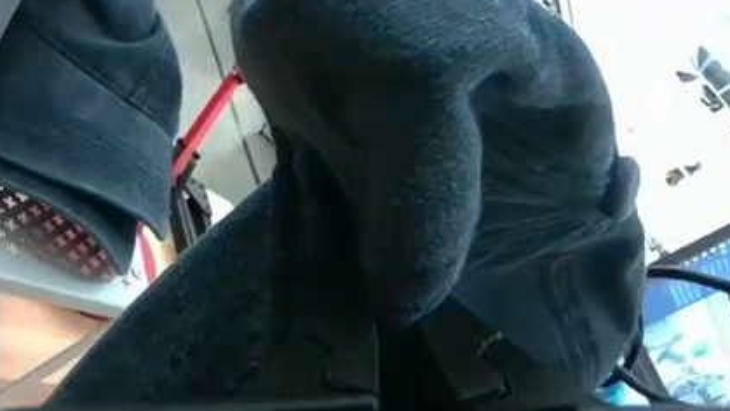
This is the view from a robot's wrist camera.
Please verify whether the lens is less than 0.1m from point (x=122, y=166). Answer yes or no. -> no
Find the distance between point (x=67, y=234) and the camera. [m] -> about 0.335m
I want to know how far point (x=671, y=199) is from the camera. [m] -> about 3.977m
